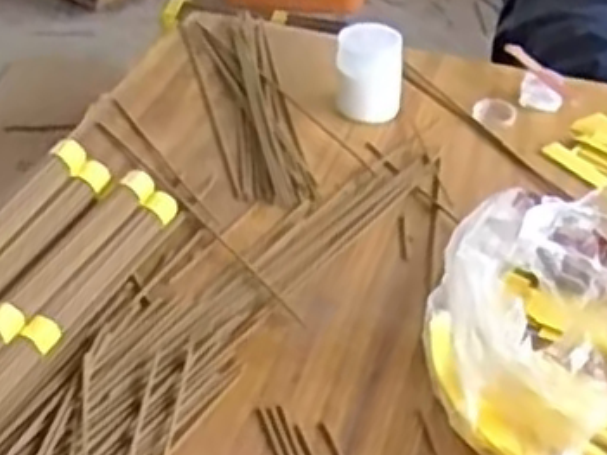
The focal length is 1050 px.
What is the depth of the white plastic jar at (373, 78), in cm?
90.6
